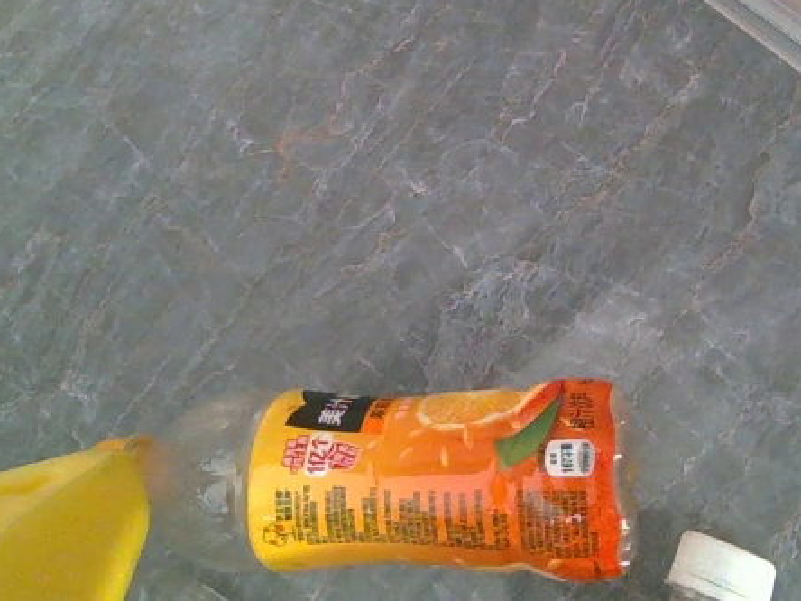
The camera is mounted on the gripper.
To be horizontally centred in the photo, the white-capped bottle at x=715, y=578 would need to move left.
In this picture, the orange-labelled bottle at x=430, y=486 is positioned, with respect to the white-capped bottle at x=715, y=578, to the left.
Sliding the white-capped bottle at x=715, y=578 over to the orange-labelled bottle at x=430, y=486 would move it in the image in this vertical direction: up.
